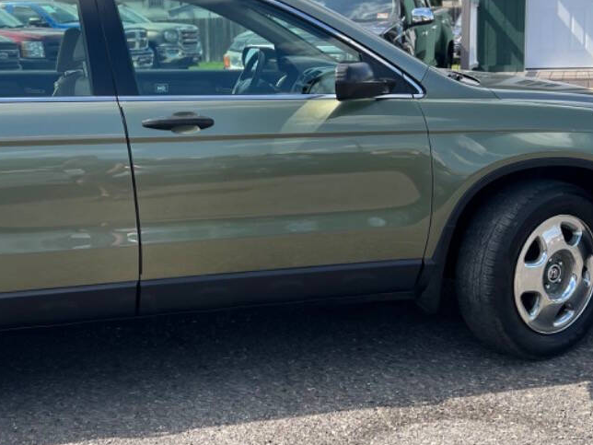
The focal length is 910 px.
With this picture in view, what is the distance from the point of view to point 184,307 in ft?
12.0

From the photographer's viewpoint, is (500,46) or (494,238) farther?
(500,46)

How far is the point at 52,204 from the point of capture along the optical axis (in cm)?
337

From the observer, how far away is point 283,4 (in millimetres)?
3716

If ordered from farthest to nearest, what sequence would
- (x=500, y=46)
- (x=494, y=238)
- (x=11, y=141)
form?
(x=500, y=46) > (x=494, y=238) > (x=11, y=141)

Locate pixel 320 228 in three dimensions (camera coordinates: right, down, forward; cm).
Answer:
(10, 2, 373)

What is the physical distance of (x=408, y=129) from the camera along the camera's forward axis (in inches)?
149

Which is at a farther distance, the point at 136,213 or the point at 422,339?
the point at 422,339

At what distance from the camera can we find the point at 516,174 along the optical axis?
4.02m

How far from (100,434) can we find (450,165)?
1.76 m

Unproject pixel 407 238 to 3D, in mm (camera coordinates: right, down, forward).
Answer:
(455, 61, 3860)

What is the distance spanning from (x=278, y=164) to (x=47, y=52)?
3.39 feet

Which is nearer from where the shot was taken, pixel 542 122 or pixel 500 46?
pixel 542 122

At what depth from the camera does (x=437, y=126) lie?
12.5ft

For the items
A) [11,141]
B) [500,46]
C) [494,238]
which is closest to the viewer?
[11,141]

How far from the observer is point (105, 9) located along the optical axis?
3510 mm

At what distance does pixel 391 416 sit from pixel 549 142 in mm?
1329

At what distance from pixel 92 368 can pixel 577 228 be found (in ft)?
7.20

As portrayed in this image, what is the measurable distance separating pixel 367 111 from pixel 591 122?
3.35 feet

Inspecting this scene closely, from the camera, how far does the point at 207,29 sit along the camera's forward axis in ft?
12.3

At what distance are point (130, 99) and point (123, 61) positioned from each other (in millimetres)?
171

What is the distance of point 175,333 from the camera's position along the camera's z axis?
14.5ft

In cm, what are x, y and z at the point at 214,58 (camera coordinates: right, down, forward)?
(-35, -70, 384)
